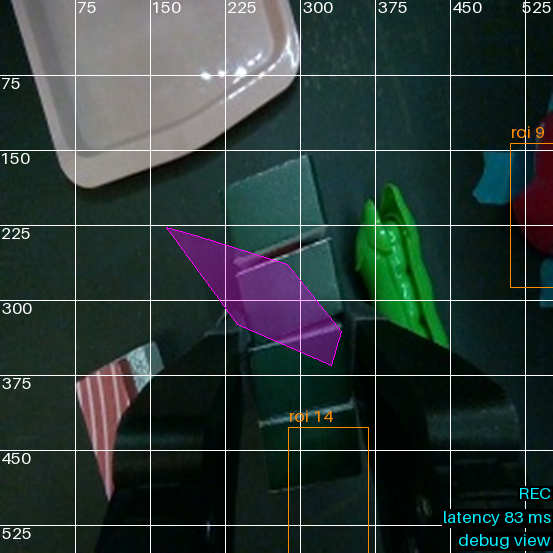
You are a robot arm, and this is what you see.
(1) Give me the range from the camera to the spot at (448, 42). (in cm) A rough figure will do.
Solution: ~21 centimeters
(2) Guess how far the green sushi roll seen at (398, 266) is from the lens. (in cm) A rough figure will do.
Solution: ~18 centimeters
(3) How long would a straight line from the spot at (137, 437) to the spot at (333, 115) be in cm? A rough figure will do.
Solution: ~18 centimeters
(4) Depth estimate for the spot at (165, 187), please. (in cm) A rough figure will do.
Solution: ~20 centimeters
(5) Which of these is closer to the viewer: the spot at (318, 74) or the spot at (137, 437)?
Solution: The spot at (137, 437)
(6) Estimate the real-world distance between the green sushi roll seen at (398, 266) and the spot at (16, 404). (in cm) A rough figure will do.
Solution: ~22 centimeters
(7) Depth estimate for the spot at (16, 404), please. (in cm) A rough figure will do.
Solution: ~19 centimeters
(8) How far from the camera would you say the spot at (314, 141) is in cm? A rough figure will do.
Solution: ~20 centimeters
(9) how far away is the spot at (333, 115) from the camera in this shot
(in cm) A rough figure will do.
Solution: ~20 centimeters
